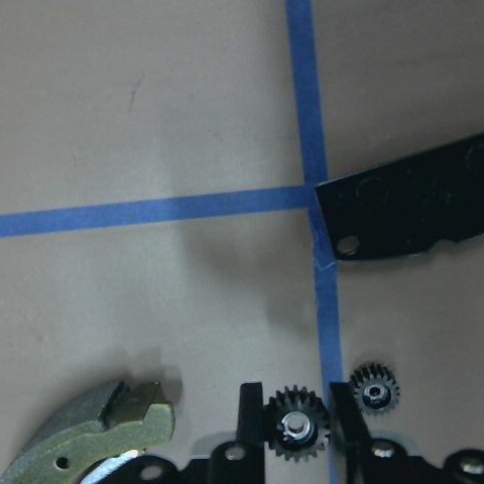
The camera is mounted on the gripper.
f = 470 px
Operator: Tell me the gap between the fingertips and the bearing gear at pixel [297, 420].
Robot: ~0.9 centimetres
